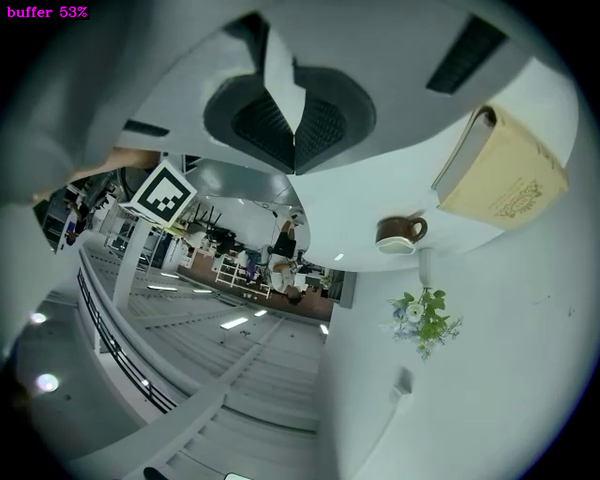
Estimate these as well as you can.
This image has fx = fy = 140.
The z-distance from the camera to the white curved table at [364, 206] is 0.29 meters.
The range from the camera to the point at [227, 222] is 3.41 meters.
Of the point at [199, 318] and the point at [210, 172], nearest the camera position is the point at [210, 172].
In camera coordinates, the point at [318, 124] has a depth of 0.07 meters.
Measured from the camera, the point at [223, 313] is 4.01 meters away.
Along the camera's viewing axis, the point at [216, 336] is 2.66 meters out.
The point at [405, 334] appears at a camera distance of 0.30 meters.
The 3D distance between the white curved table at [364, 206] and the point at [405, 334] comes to 0.38 meters.
